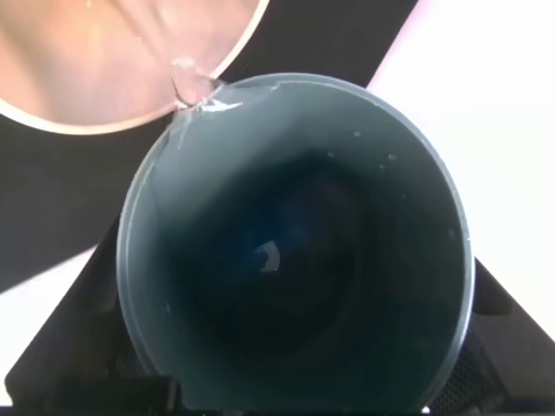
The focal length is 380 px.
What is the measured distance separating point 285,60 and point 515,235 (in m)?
0.336

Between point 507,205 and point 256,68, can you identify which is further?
point 507,205

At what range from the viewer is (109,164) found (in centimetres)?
28.7

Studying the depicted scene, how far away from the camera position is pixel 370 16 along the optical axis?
14.29 inches

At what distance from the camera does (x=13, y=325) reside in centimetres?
35.9

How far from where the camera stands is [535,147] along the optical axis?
1.411 ft

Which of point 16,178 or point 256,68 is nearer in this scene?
point 16,178

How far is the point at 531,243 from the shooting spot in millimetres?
451

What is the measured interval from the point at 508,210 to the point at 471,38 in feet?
0.640

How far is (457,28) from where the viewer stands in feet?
1.321

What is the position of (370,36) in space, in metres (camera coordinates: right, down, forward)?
(0.095, -0.176, 0.393)

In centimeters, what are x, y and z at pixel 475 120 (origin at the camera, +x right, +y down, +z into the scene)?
(21.9, -9.7, 43.3)

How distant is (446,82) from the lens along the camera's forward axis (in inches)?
16.77

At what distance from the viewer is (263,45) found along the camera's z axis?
29.3 cm

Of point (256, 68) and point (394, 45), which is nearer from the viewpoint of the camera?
point (256, 68)

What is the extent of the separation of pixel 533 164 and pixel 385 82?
186 mm

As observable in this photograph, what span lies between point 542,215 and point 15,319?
1.903 feet

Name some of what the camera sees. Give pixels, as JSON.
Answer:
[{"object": "teal cup", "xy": [300, 231]}, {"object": "cream cup", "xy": [67, 58]}]
